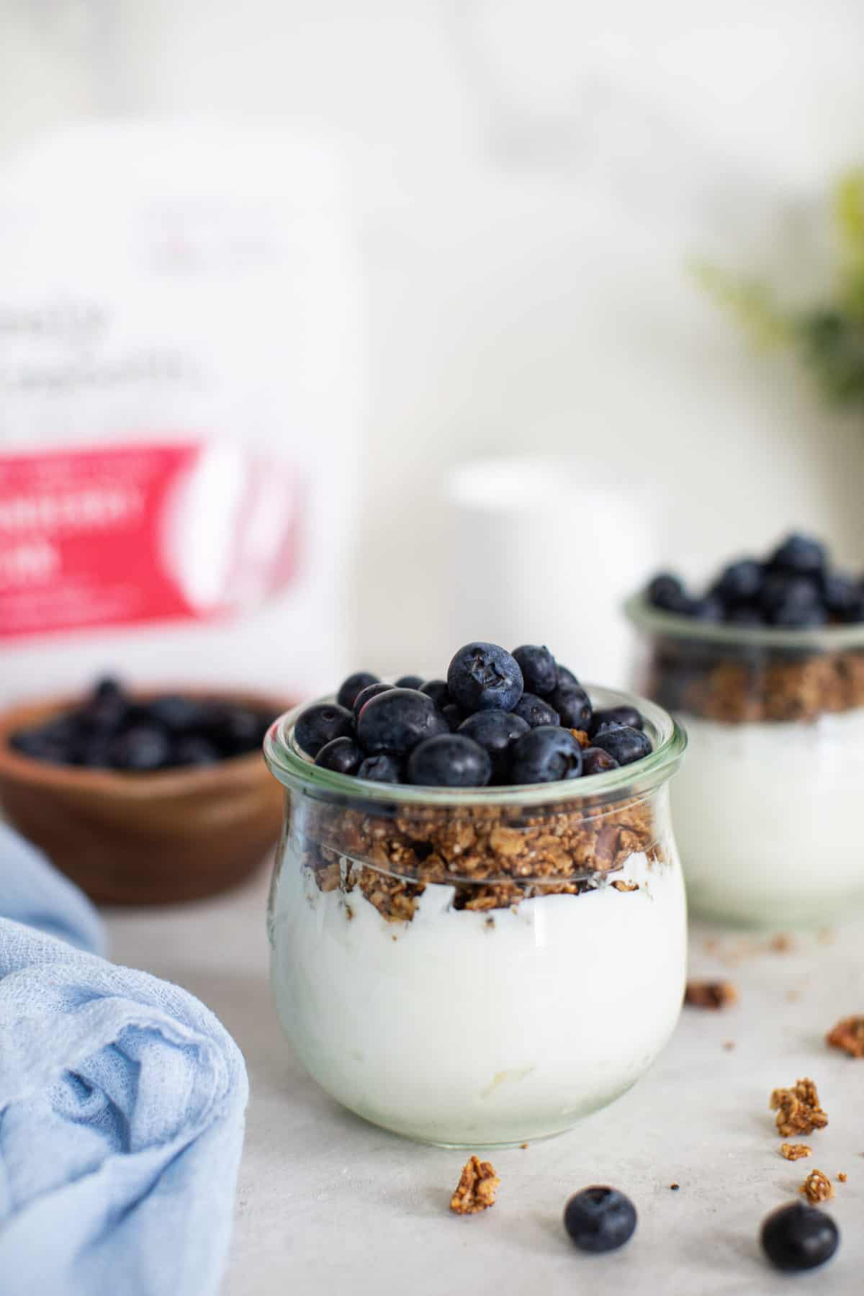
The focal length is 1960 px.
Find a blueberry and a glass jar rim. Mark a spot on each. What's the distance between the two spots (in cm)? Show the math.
Blueberry: pixel (399, 721), depth ≈ 38.2 cm
Glass jar rim: pixel (489, 796), depth ≈ 37.1 cm
Offset across the image ≈ 2.2 cm
Depth offset = 38.2 - 37.1 = 1.1 cm
Total distance = √(offset across the image² + depth offset²) = √(2.2² + 1.1²) = 2.5 cm
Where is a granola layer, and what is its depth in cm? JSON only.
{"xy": [470, 852], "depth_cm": 37.5}
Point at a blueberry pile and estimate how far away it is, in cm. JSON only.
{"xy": [470, 723], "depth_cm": 38.4}
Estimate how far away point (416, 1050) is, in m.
0.383
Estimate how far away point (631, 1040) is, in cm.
39.2
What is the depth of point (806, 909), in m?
0.502
